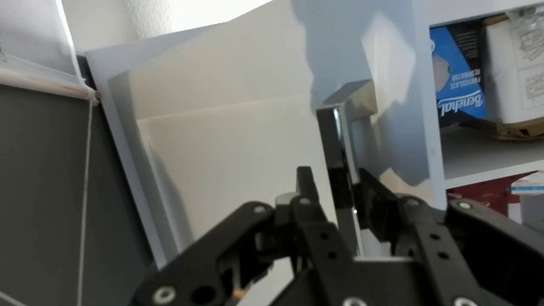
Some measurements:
### At what distance from the camera does pixel x=43, y=276 appear? Use cm. A rough figure will do. Digits only.
28

### Need to know how much deeper pixel x=161, y=212 is than pixel x=88, y=280. Use cm. A rough figure will do. Digits only.
12

### Depth-wise, which is further back, pixel x=463, y=66 or pixel x=81, y=249?
pixel x=463, y=66

### From the camera's viewpoint, is pixel x=16, y=260 closer in than pixel x=176, y=45? Return a boolean.
true

### In three-dimensional space, how far apart are pixel x=161, y=212 and pixel x=16, y=260? Use cm. A rough figure will do. Digits only.
21

